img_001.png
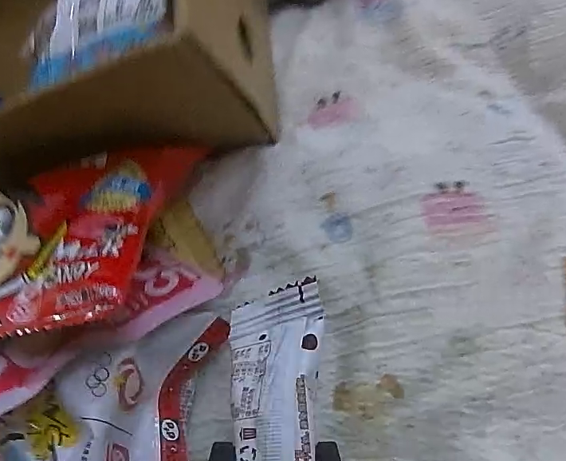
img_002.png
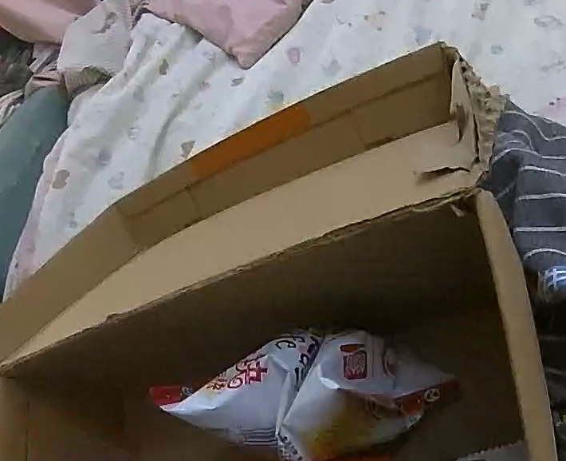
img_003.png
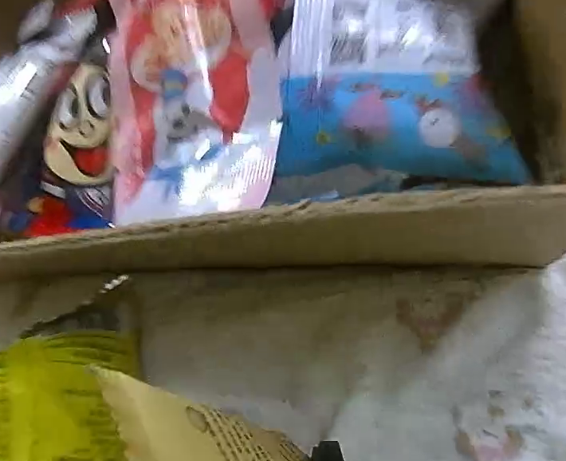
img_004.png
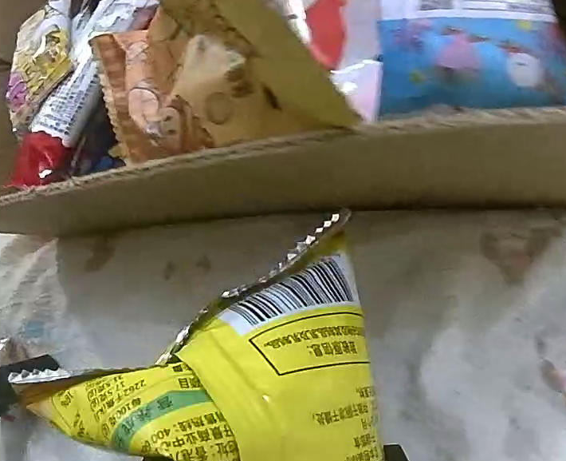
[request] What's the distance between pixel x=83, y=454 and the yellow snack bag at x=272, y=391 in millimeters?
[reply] 148
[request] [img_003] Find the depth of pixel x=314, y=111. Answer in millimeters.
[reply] 126
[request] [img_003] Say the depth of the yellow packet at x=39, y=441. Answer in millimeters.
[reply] 125
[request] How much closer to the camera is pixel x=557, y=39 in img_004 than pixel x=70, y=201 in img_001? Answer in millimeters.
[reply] 48
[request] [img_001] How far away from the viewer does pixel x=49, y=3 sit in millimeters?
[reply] 271
